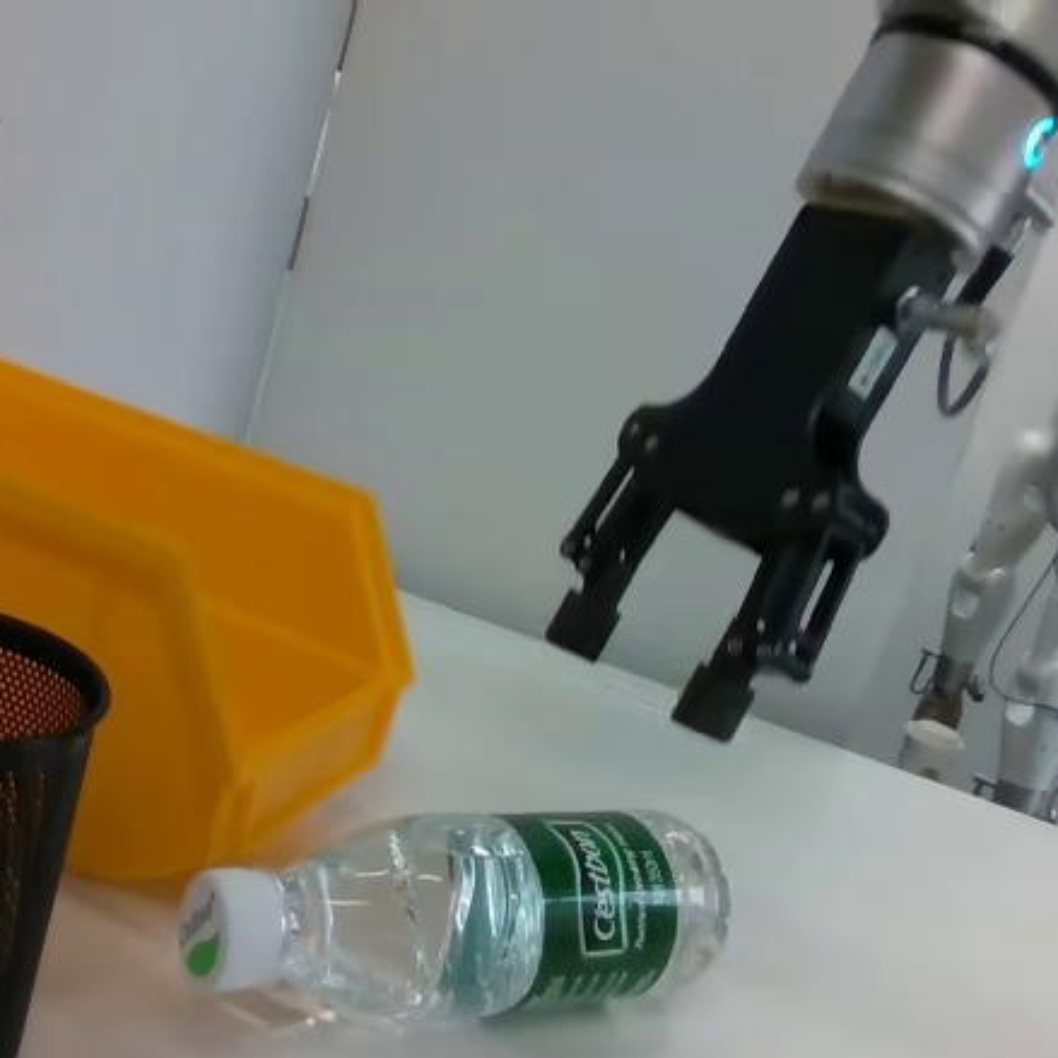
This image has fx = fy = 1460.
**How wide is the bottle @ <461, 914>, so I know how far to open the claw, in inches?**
2.4 in.

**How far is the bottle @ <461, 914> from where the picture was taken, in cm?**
41.8 cm.

